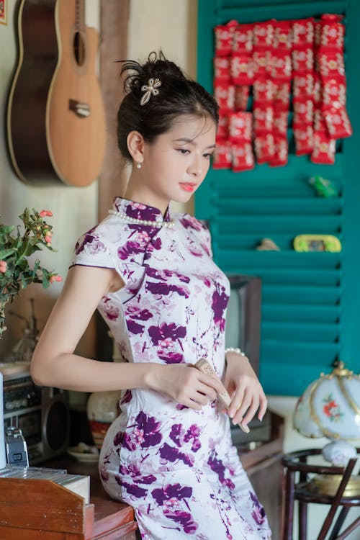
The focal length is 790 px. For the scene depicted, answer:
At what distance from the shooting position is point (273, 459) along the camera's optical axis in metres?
2.58

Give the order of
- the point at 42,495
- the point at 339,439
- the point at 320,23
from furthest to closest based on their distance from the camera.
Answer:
the point at 320,23 > the point at 339,439 > the point at 42,495

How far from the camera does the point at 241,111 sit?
9.68ft

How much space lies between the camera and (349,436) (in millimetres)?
2375

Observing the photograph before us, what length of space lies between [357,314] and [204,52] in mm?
1156

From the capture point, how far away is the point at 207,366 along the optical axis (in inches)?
58.7

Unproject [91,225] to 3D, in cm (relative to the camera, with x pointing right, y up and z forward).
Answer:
(-30, 15, 269)

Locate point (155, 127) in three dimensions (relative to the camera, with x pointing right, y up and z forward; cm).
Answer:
(-5, 29, 157)

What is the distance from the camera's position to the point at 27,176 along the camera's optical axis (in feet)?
7.28

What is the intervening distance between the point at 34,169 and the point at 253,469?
1097 millimetres

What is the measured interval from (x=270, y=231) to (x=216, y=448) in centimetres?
148

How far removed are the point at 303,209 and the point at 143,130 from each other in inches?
56.5

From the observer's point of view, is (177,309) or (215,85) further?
(215,85)

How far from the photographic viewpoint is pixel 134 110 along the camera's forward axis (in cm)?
162

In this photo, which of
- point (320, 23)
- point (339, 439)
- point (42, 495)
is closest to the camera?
point (42, 495)

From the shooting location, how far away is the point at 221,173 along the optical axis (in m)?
3.01

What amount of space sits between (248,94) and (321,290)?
30.9 inches

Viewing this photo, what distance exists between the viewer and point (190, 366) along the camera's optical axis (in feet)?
4.92

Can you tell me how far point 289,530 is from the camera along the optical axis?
7.91 ft

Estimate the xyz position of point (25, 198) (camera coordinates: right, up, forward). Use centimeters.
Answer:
(-45, 21, 229)

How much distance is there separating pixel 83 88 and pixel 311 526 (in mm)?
1791

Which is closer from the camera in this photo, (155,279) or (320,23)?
(155,279)
